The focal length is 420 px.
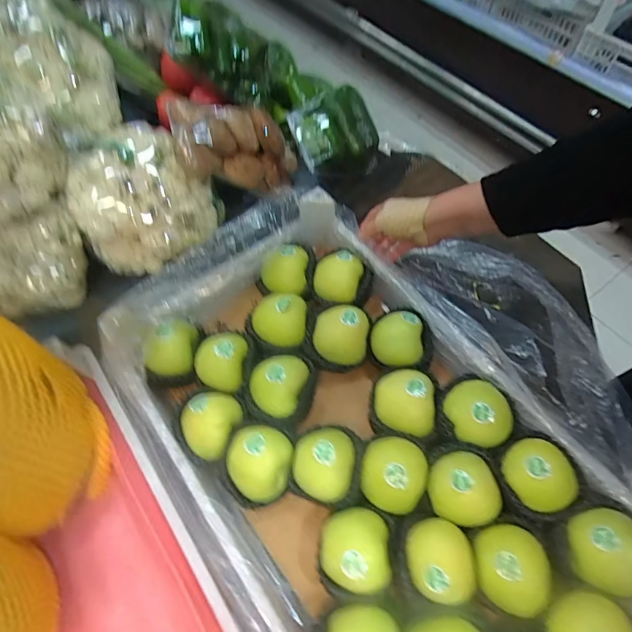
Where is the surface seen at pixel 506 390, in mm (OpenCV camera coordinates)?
(240, 93, 530)

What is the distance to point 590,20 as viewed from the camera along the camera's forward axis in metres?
1.233

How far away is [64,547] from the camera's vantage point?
0.509 m

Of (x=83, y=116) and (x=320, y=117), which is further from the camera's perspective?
(x=320, y=117)

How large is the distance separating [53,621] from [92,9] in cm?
88.0

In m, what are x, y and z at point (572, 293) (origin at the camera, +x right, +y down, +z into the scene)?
(0.415, -0.036, 0.682)

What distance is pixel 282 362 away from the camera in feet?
1.813

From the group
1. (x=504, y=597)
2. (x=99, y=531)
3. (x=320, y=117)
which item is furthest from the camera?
(x=320, y=117)

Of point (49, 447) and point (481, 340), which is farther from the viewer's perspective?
point (481, 340)

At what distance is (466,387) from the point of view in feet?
1.762

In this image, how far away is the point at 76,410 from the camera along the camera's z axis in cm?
50.0

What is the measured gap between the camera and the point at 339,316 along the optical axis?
575 millimetres

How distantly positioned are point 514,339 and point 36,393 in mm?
559

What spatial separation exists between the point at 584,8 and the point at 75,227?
156.9 cm

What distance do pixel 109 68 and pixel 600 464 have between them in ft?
2.584

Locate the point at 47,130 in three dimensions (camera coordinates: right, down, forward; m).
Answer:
(-0.297, -0.205, 0.466)

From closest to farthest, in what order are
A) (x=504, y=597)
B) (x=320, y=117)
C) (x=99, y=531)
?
1. (x=504, y=597)
2. (x=99, y=531)
3. (x=320, y=117)

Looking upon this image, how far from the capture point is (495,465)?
493 millimetres

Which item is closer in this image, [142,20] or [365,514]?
[365,514]

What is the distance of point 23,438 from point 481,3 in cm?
187.1

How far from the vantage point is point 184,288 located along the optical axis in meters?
0.573

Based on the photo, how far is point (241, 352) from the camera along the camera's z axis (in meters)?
0.565

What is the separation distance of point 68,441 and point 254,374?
0.223 m
